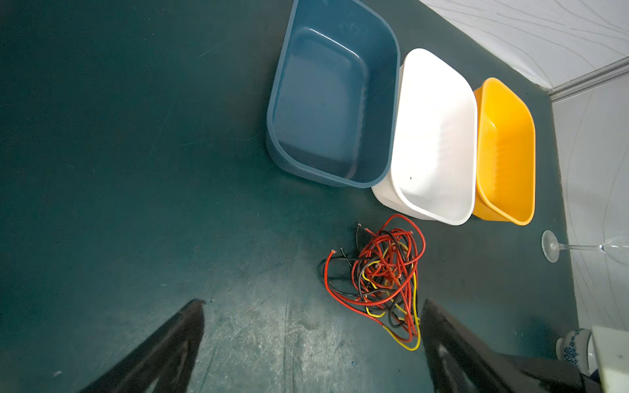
Q: If this image were split down the middle into two tiles, which tile would lack the part of the white bin at (427, 187), right or left?
a: right
b: left
A: b
Q: Suppose a fan blew on the white bin at (427, 187) from the side that faces the centre of the picture. Which way would it get pushed, right or left?
a: right
b: left
A: a
